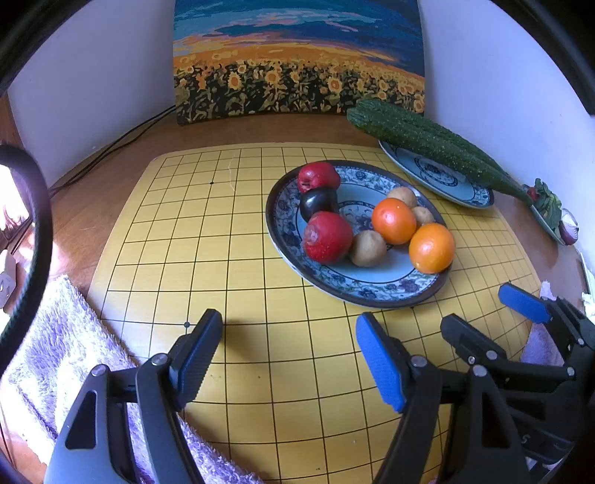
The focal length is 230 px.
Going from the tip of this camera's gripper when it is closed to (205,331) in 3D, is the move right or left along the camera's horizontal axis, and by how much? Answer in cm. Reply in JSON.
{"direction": "left", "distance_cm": 3.6}

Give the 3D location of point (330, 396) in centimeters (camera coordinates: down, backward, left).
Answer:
(7.4, -10.0, -2.2)

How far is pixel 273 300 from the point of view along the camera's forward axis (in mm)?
133

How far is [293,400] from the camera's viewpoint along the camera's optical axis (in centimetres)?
9.8

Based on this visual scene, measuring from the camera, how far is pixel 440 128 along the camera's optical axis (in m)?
0.223

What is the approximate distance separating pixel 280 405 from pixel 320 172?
0.152 meters

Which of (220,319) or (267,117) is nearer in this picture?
(220,319)

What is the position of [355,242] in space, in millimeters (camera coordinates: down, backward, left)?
(-7, -135, -41)

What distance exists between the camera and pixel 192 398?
6.7cm

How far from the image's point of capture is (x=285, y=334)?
0.121 metres

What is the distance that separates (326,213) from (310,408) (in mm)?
107

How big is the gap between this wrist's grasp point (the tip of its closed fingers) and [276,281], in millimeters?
21

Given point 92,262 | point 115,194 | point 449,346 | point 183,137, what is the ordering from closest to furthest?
point 449,346
point 92,262
point 115,194
point 183,137

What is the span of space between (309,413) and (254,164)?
0.718 feet

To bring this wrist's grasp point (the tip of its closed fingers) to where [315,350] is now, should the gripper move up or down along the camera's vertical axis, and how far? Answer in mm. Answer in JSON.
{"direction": "down", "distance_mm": 18}

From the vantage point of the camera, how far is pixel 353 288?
13.1cm

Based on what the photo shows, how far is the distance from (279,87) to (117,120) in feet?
1.012

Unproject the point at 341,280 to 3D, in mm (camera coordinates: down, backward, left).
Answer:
(17, -136, -33)

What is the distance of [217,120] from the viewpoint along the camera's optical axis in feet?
1.041

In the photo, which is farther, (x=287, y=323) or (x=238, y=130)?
(x=238, y=130)

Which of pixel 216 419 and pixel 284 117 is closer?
pixel 216 419

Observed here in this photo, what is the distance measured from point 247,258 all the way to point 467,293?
0.173 metres

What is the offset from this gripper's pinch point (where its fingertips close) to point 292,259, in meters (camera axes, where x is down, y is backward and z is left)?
(-0.031, -0.002, -0.003)

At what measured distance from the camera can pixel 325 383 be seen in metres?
0.104

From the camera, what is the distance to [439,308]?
0.131 m

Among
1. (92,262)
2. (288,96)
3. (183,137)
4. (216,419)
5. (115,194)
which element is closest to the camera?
(216,419)

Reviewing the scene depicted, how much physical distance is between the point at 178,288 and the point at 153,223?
71mm
